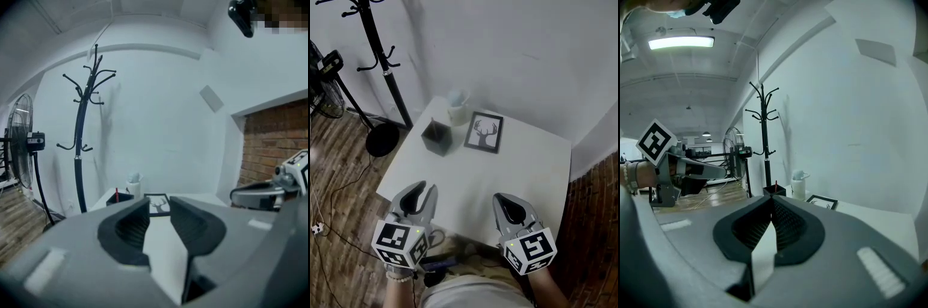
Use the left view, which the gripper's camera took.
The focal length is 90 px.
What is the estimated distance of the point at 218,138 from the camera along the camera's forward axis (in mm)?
650

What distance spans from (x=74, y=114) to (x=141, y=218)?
40.86 inches

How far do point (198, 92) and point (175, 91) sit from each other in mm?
237

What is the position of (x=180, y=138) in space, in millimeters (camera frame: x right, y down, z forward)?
(215, -131, 721)

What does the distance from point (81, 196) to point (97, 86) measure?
29.66 inches

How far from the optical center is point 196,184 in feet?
2.457

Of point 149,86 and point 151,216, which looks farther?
point 149,86

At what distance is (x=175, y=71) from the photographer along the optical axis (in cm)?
67.7

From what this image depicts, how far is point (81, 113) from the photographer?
0.459 meters

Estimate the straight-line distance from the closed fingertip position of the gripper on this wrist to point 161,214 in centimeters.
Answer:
37.1

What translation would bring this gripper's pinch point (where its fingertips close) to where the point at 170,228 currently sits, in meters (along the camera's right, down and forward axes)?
(0.059, 0.261, 0.201)

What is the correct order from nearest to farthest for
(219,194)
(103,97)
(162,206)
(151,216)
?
(151,216)
(162,206)
(219,194)
(103,97)

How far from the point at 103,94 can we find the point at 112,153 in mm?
546

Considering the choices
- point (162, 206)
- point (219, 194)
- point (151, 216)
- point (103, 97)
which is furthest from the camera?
point (103, 97)

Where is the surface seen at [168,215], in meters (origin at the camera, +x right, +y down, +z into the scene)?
(0.071, 0.303, 0.393)

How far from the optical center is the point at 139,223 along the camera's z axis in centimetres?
8.4

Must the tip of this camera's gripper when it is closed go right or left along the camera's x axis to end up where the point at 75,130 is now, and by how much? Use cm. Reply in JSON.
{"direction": "left", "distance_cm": 50.8}

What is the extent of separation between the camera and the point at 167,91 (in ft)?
2.265

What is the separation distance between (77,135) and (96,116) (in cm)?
29.7

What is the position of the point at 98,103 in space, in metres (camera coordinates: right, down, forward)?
(-0.414, -0.370, 0.558)

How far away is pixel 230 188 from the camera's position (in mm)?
603

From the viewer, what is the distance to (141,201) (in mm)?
101

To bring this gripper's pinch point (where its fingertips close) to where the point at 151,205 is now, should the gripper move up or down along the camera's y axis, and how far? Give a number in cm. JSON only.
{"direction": "down", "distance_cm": 23.3}

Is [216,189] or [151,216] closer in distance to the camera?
[151,216]

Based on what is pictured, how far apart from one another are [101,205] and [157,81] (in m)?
1.008

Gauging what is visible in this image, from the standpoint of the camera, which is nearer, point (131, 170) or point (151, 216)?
point (151, 216)

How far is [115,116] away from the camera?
27.09 inches
